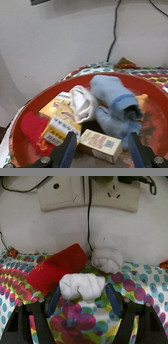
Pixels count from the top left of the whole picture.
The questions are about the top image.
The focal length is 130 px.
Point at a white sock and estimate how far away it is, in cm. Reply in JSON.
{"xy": [81, 104], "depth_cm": 21.7}
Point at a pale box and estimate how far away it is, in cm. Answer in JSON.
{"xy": [100, 144], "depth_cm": 18.1}
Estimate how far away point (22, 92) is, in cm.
69.3
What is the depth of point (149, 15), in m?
0.361
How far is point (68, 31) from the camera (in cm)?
44.9
